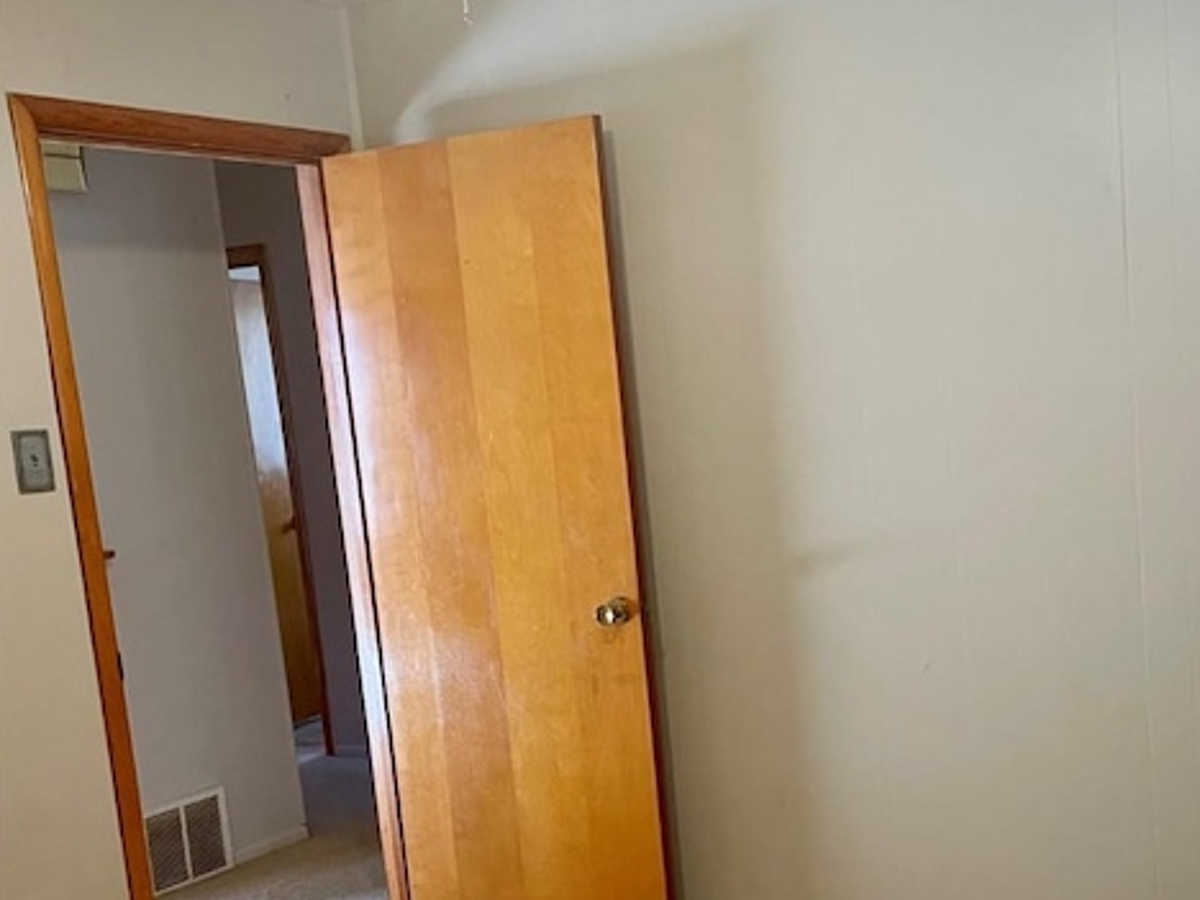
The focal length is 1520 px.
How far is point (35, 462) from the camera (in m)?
3.064
